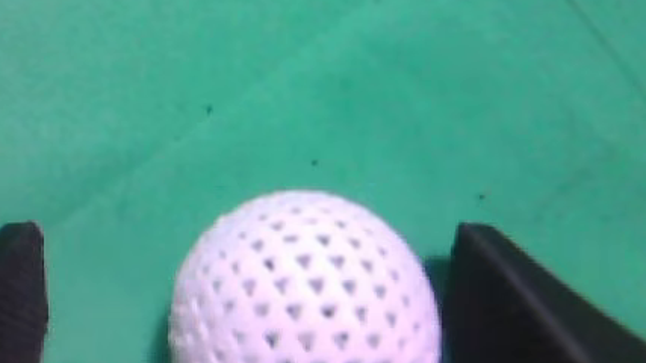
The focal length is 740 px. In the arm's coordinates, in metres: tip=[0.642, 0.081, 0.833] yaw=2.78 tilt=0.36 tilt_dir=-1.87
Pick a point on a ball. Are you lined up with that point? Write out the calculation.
Ball: at (304, 325)
Going straight down, the gripper lands at: (251, 281)
Gap right in the image ≈ 0.007 m
Gap up in the image ≈ 0.002 m
Image right, in the arm's axes = (cos(yaw), sin(yaw)) = (cos(2.78), sin(2.78)) = (-0.935, 0.354)
Image up, in the arm's axes = (-sin(yaw), cos(yaw)) = (-0.354, -0.935)
Move = gap right · image right + gap up · image up = 0.007 · (-0.935, 0.354) + 0.002 · (-0.354, -0.935) = (-0.007, 0.001) m
Goal = tip + move = (0.642, 0.081) + (-0.007, 0.001) = (0.635, 0.082) m
Length of the move = √((-0.007)² + 0.001²) = 0.007 m
Lined up (within 0.02 m)? 0.007 < 0.02, so yes
